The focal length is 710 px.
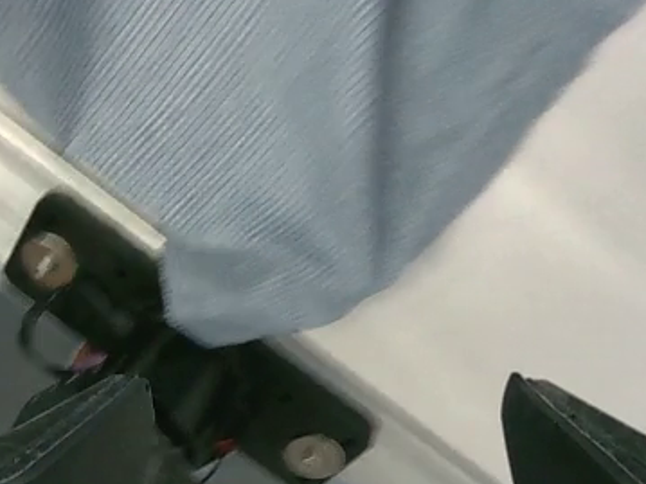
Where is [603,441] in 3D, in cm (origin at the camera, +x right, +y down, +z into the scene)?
(4.0, 2.8, 9.9)

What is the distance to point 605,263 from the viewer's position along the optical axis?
27.8cm

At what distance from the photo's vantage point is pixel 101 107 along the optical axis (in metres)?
0.284

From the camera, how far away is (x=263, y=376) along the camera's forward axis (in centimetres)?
34.7

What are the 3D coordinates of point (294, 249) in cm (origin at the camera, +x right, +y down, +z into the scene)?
(-1.2, 0.3, 28.9)

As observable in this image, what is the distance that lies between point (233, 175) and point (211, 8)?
0.209 feet

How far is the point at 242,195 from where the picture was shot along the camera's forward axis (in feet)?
0.953

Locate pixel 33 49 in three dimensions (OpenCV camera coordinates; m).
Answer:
(-0.115, -0.076, 0.287)

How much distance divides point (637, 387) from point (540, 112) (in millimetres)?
131

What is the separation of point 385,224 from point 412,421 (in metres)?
0.117

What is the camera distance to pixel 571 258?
282mm

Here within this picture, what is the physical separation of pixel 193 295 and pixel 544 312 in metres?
0.151

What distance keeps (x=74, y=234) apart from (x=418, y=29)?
0.185 meters

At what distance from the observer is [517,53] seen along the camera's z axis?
252mm

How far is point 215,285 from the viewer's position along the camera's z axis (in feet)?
1.006

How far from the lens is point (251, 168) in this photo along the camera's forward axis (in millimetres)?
288

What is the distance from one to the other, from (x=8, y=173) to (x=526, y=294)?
24.2cm

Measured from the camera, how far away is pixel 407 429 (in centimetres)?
34.7
